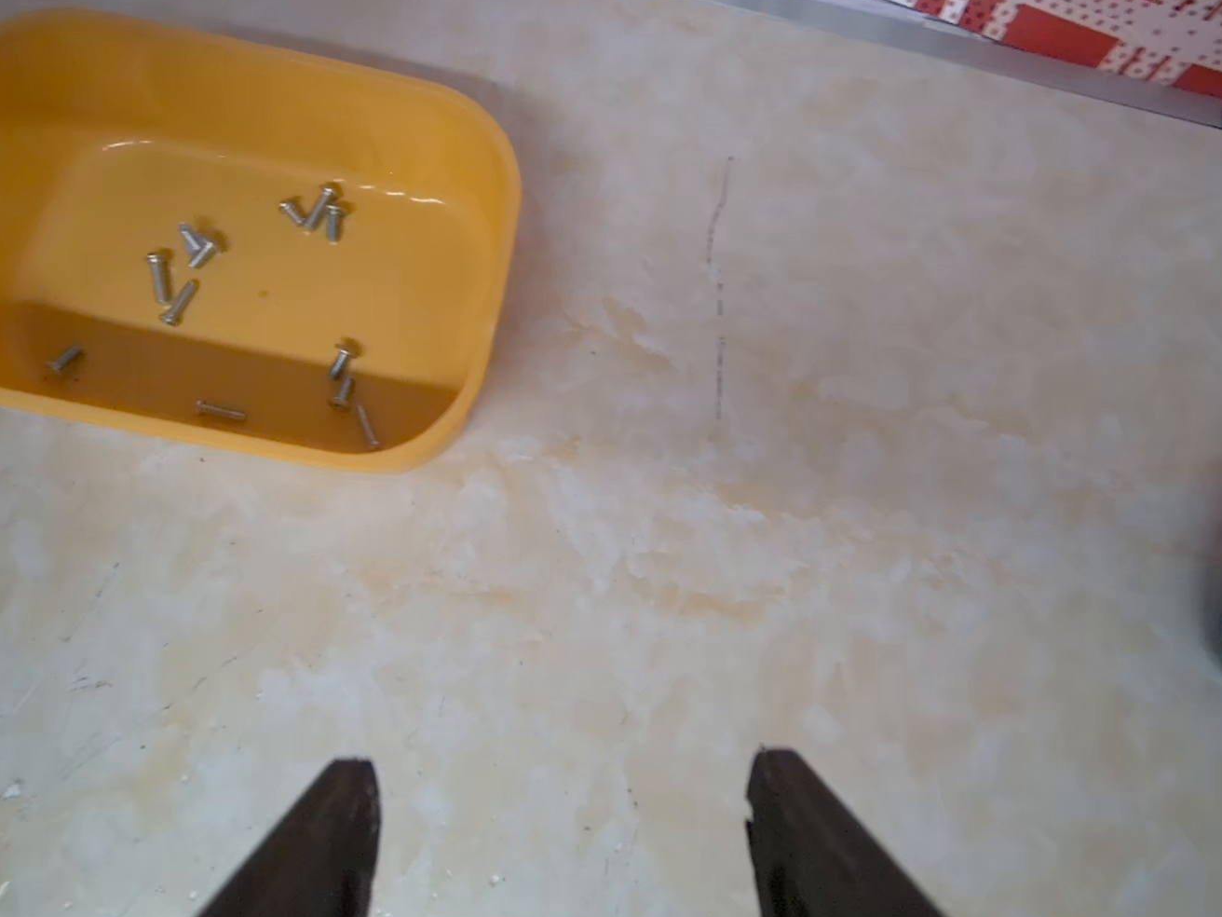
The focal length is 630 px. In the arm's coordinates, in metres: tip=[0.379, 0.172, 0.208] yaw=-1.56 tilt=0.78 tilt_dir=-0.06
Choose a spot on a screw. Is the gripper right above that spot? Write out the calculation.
Screw: at (155, 260)
Where the gripper would land: (525, 712)
Gap right in the image ≈ -0.186 m
Gap up in the image ≈ 0.192 m
Image right, in the arm's axes = (cos(yaw), sin(yaw)) = (cos(-1.56), sin(-1.56)) = (0.011, -1.000)
Image up, in the arm's axes = (-sin(yaw), cos(yaw)) = (1.000, 0.011)
Move = gap right · image right + gap up · image up = -0.186 · (0.011, -1.000) + 0.192 · (1.000, 0.011) = (0.190, 0.188) m
Goal = tip + move = (0.379, 0.172) + (0.190, 0.188) = (0.569, 0.360) m
Length of the move = √(0.190² + 0.188²) = 0.267 m
Lined up (within 0.02 m)? 0.267 ≥ 0.02, so no
